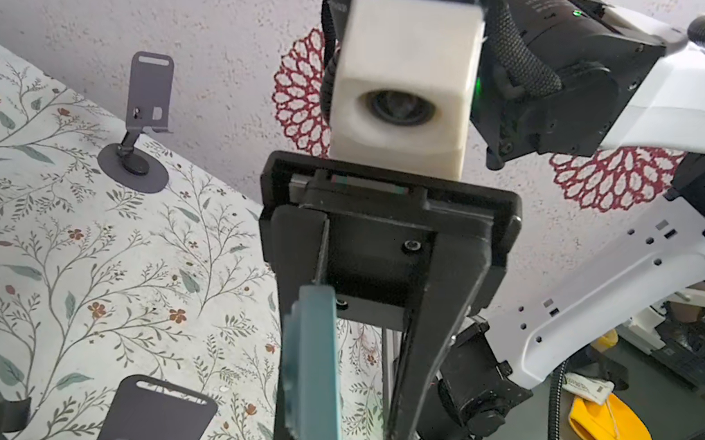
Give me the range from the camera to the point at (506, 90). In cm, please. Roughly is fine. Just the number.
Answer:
23
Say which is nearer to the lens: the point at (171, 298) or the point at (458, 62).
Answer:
point at (458, 62)
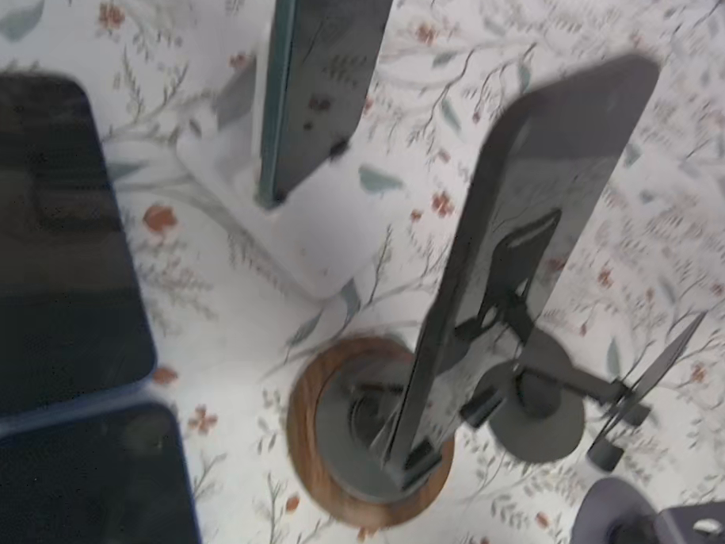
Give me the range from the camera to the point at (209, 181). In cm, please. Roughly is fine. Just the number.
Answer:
29
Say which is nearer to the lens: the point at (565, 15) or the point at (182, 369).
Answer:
point at (182, 369)
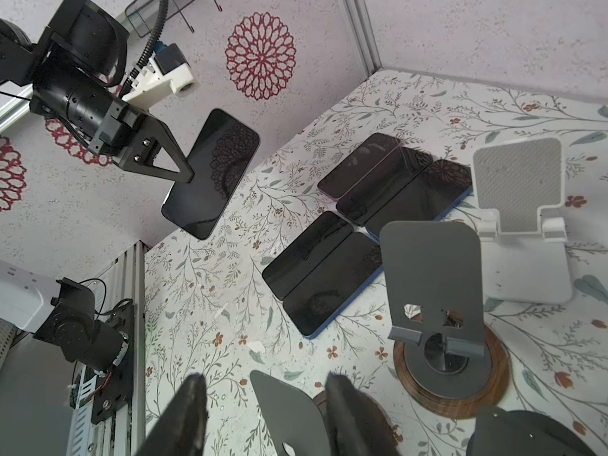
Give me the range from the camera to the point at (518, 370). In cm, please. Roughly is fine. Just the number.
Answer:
29
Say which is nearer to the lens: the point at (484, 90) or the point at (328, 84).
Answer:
point at (484, 90)
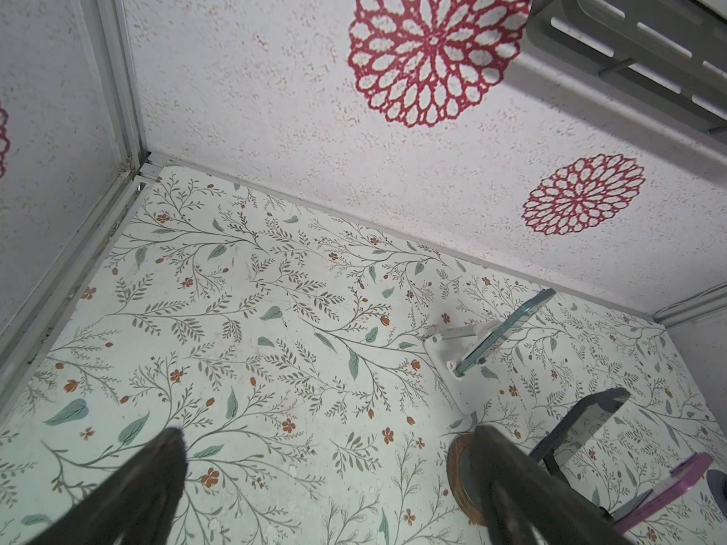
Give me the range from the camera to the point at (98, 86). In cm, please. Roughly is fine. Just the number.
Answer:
37
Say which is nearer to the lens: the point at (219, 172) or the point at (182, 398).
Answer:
point at (182, 398)
